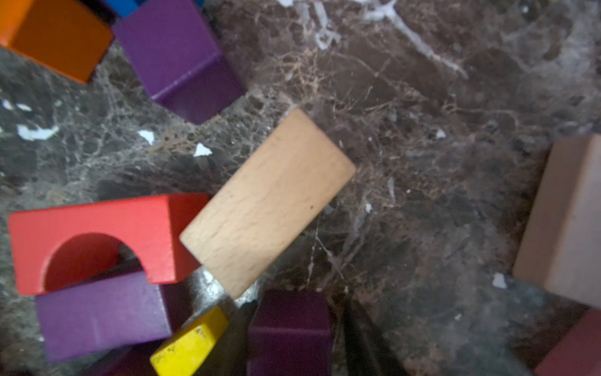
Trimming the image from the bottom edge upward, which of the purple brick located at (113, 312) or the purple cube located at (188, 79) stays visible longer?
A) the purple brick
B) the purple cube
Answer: B
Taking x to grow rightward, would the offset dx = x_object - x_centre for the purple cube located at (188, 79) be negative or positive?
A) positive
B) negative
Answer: B
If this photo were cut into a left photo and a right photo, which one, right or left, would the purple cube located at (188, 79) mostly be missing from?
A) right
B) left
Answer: A
